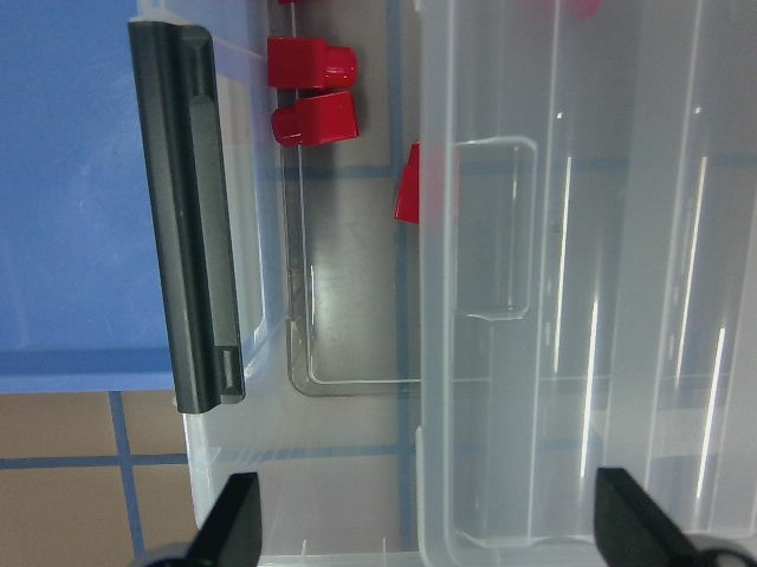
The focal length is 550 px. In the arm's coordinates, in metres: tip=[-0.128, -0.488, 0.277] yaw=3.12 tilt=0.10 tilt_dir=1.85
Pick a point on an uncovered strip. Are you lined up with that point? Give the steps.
Uncovered strip: at (355, 284)
Spot straight below the gripper: (388, 285)
Offset right in the picture: about -0.026 m
Offset up in the picture: about 0.002 m
Picture right, in the arm's axes = (cos(yaw), sin(yaw)) = (cos(3.12), sin(3.12)) = (-1.000, 0.022)
Picture up, in the arm's axes = (-sin(yaw), cos(yaw)) = (-0.022, -1.000)
Move = offset right * picture right + offset up * picture up = -0.026 * (-1.000, 0.022) + 0.002 * (-0.022, -1.000) = (0.026, -0.003) m
Goal = tip + move = (-0.128, -0.488) + (0.026, -0.003) = (-0.102, -0.491) m
Distance to move = sqrt(0.026^2 + (-0.003)^2) = 0.026 m
Lined up (within 0.02 m)? 0.026 >= 0.02, so no
